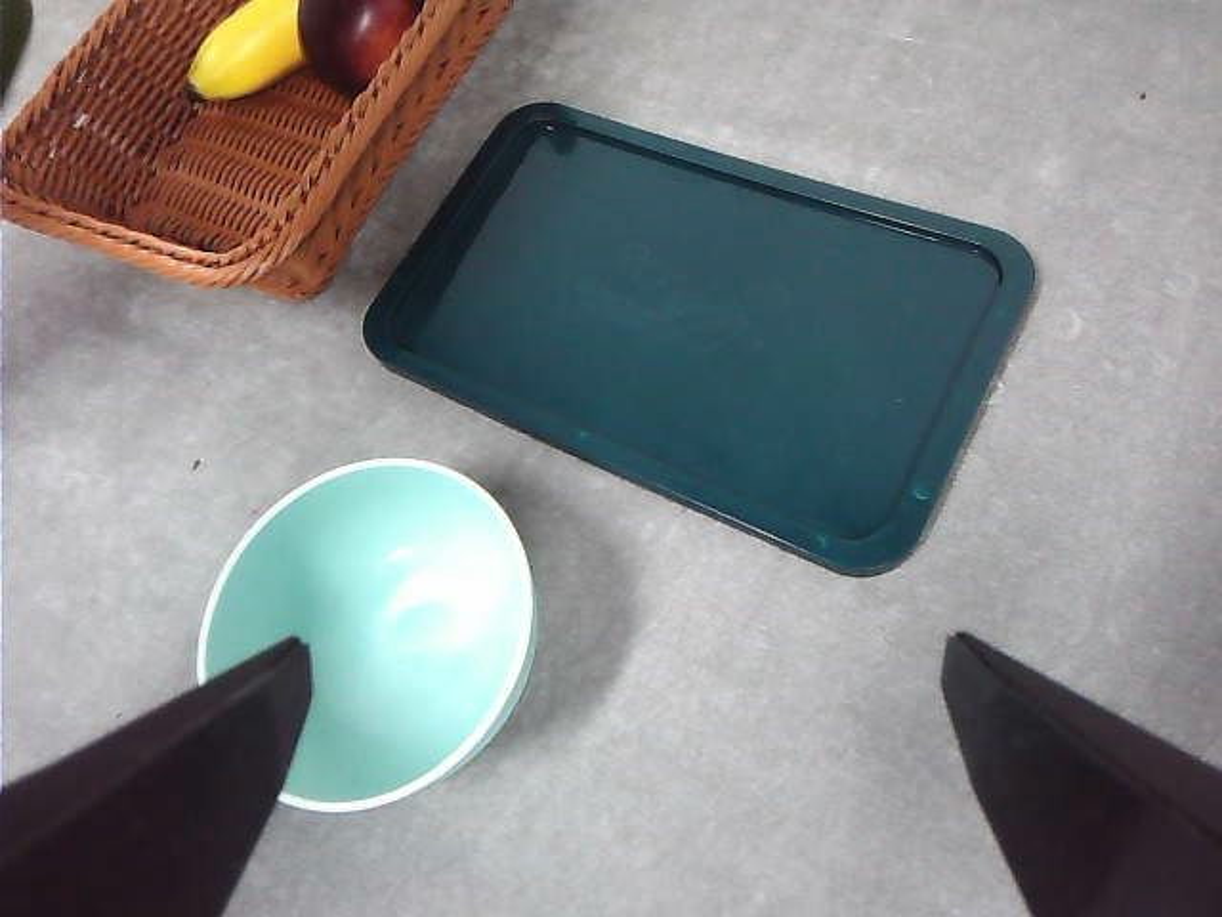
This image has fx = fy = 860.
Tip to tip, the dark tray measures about 11 inches.
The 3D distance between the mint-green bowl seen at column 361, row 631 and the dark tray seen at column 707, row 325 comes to 8 inches.
